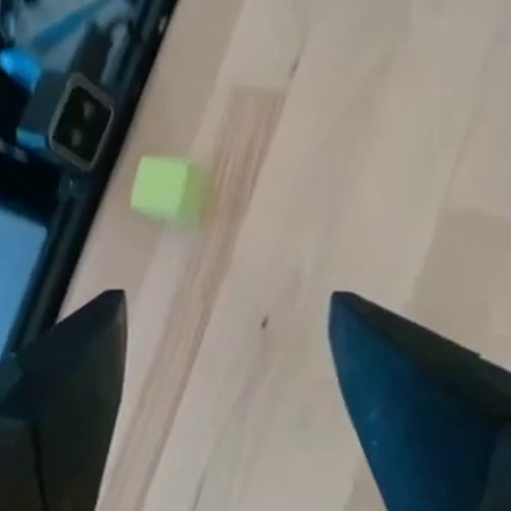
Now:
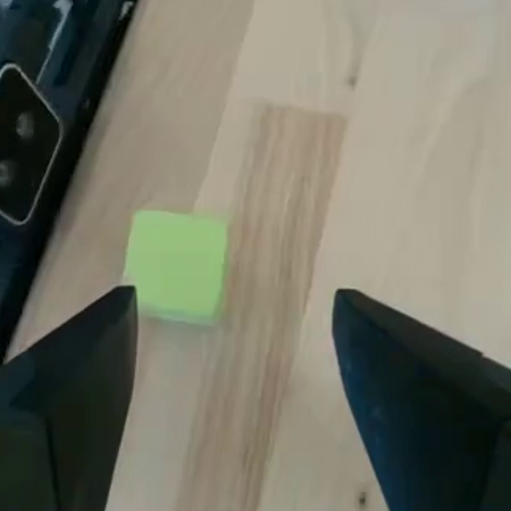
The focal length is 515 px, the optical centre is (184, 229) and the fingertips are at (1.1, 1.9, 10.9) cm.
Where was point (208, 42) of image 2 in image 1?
[208, 47]
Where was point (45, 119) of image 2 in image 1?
[99, 105]
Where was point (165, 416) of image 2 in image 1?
[160, 278]
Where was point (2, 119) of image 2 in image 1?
[75, 105]
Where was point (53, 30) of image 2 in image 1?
[109, 49]
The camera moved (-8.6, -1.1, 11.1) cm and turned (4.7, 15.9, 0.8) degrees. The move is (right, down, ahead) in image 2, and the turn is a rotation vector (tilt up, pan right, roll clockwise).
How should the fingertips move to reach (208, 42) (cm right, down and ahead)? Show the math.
Match in image 1: (208, 47)
Lens distortion: small
Without the rotation = (208, 47) rotated by (-4.7, -15.9, -0.8) degrees = (62, 90)
Disparity in x = 62 - 208 = -146 px
Pixels from centre = 62 - 184 = -122 px
Depth = (focal length * move right - pixels from centre * move ahead) / disparity = (515 * (-8.6) - (-122) * 11.1) / (-146) = (-4429 - (-1354.2)) / (-146) = -3074.8 / (-146) = 21.1 cm
Right of the camera = (x - centre x) * depth / focal length = (208 - 184) * 21.1 / 515 = 1.0 cm
Down from the camera = (y - centre y) * depth / focal length = (42 - 229) * 21.1 / 515 = -7.7 cm
Offset = (right, down, depth) - fingertips = (1.0, -7.7, 21.1) - (1.1, 1.9, 10.9) = (-0.1, -9.6, 10.2) cm
Between the fingers? no
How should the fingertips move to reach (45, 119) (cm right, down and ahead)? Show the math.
Match in image 1: (99, 105)
Lens distortion: small
Without the rotation = (99, 105) rotated by (-4.7, -15.9, -0.8) degrees = (-58, 142)
Disparity in x = -58 - 45 = -103 px
Pixels from centre = -58 - 184 = -242 px
Depth = (focal length * move right - pixels from centre * move ahead) / disparity = (515 * (-8.6) - (-242) * 11.1) / (-103) = (-4429 - (-2686.2)) / (-103) = -1742.8 / (-103) = 16.9 cm
Right of the camera = (x - centre x) * depth / focal length = (45 - 184) * 16.9 / 515 = -4.6 cm
Down from the camera = (y - centre y) * depth / focal length = (119 - 229) * 16.9 / 515 = -3.6 cm
Offset = (right, down, depth) - fingertips = (-4.6, -3.6, 16.9) - (1.1, 1.9, 10.9) = (-5.7, -5.5, 6.0) cm
Between the fingers? no
